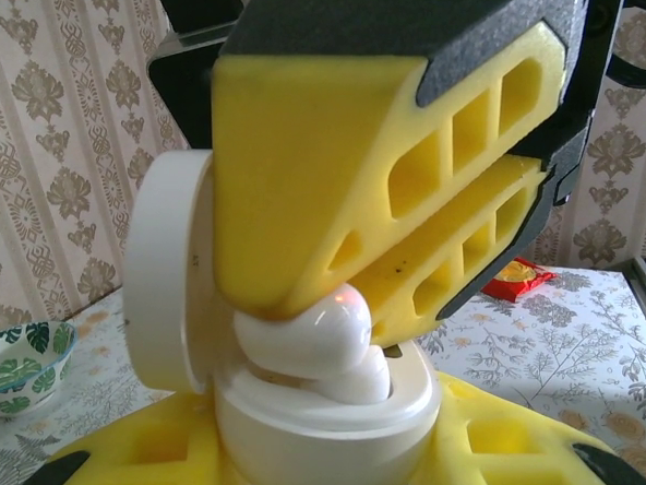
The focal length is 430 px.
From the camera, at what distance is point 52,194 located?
56.8 cm

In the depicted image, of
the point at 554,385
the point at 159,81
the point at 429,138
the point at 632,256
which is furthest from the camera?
the point at 632,256

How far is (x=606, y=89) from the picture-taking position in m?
0.56

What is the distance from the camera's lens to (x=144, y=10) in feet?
2.24

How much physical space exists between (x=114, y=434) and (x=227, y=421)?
0.02 m

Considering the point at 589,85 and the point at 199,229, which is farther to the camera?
the point at 589,85

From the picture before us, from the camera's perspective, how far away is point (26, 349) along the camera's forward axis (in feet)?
1.52

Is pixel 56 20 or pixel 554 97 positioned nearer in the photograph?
pixel 554 97

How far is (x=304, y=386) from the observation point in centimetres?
6.2

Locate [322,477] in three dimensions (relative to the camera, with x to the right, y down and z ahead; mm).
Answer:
(0, 33, 59)

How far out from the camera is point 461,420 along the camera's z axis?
67mm

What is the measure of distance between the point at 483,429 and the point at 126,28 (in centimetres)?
76.7

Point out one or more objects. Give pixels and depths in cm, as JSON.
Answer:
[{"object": "glossy white earbud", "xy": [307, 333], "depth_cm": 5.8}, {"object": "open white charging case", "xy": [329, 429], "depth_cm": 5.7}]

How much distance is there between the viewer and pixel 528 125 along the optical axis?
0.232 feet

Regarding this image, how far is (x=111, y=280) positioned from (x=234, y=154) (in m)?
0.69

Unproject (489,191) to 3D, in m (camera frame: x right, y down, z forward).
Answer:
(0.031, -0.009, 0.079)

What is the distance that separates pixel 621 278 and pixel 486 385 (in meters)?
0.32

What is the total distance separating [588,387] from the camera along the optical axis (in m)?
0.39
